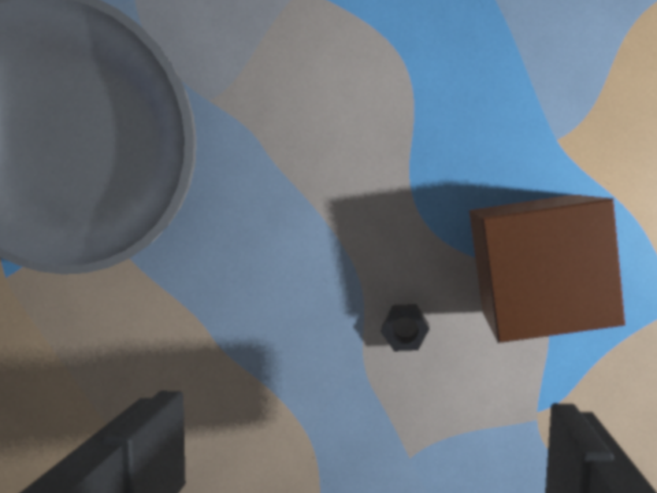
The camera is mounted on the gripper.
### What's the approach-axis offset to the cube near (548, 266) from the fingertips?
29mm

### sideways offset the nut near (405, 341) vs gripper
Right by 10mm

### how far to strafe and how far to raise or lower to aim at the bowl near (71, 132)
Left by 113mm, then up by 87mm

### right of the claw: the cube near (548, 266)?
Yes

### Tell me the distance from the viewpoint to the nut near (405, 341).
203mm

### Left or right: where is the spot at (67, 281) relative to the jaws?
Left

